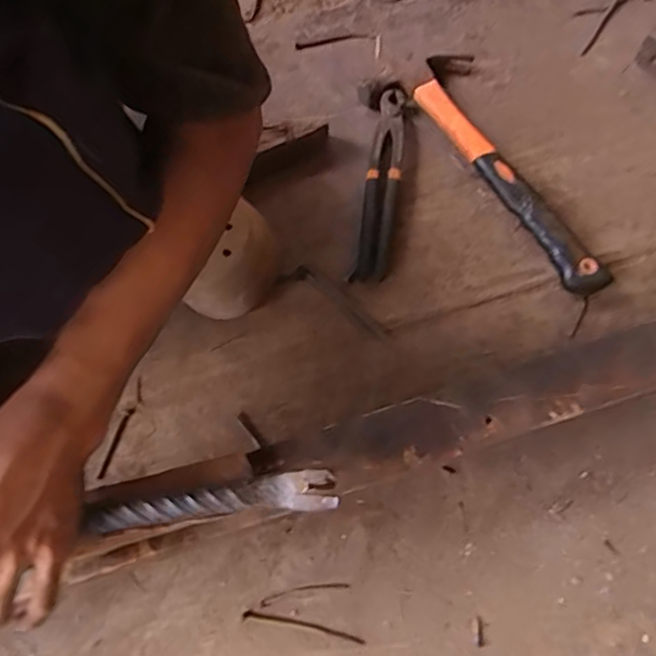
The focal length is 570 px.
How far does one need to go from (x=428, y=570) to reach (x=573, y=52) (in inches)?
23.32

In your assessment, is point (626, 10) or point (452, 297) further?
point (626, 10)

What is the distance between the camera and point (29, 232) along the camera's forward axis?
222 millimetres

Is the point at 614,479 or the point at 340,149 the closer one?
the point at 614,479

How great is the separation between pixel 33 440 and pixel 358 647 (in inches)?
12.38

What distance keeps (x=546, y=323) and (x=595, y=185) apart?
171 millimetres

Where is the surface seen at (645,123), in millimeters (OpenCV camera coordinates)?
(358, -230, 641)

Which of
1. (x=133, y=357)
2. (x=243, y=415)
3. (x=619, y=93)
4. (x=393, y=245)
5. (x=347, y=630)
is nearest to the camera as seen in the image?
(x=133, y=357)

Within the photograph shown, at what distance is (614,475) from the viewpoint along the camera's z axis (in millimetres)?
507

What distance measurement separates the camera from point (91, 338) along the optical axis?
1.087ft

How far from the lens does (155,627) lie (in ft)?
1.559

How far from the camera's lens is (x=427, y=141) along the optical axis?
2.044 feet

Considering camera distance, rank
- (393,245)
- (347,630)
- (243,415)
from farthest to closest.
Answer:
1. (393,245)
2. (243,415)
3. (347,630)

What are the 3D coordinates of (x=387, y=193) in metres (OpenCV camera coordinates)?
(0.063, -0.142, 0.597)

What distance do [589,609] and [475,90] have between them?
1.784 feet

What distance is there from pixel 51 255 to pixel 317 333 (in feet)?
1.131

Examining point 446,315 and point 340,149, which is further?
point 340,149

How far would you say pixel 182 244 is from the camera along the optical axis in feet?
1.138

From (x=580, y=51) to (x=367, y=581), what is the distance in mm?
626

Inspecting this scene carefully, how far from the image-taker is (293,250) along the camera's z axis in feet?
1.910

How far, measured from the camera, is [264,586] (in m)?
0.483

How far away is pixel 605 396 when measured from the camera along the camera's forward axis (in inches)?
16.64

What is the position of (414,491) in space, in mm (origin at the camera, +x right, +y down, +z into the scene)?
(77, 146, 505)
